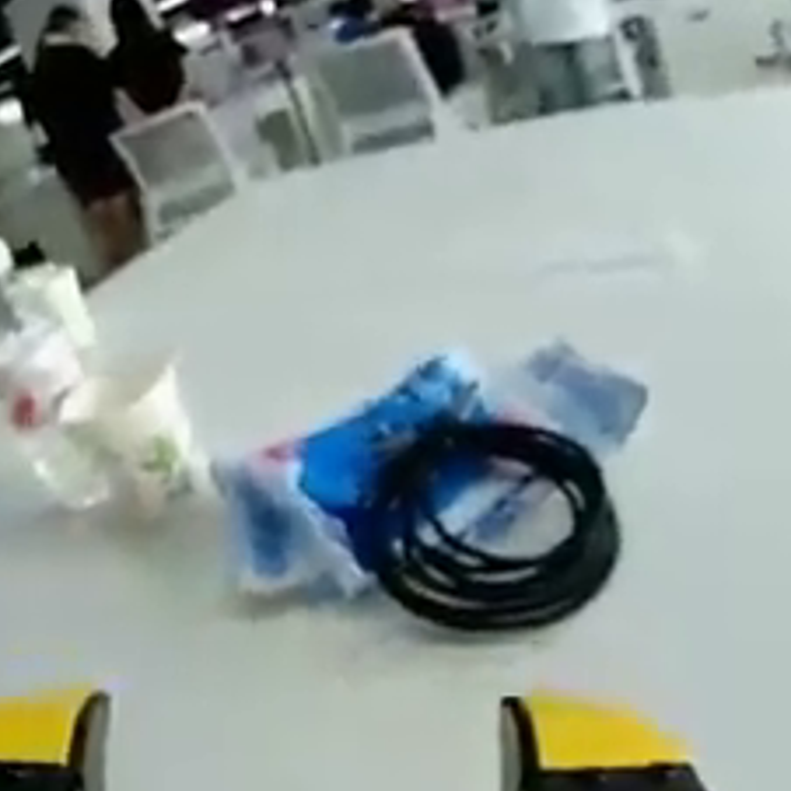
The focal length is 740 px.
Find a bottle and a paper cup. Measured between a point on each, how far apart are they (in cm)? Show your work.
Bottle: at (29, 358), depth ~ 42.1 cm
Paper cup: at (124, 414), depth ~ 37.8 cm
Difference in the image plane ~ 7.5 cm
Depth difference = 42.1 - 37.8 = 4.3 cm
Distance = sqrt(difference in the image plane**2 + depth difference**2) = sqrt(7.5**2 + 4.3**2) = 8.6 cm
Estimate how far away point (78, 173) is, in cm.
341.5
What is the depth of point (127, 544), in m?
0.41
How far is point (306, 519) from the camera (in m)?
0.32
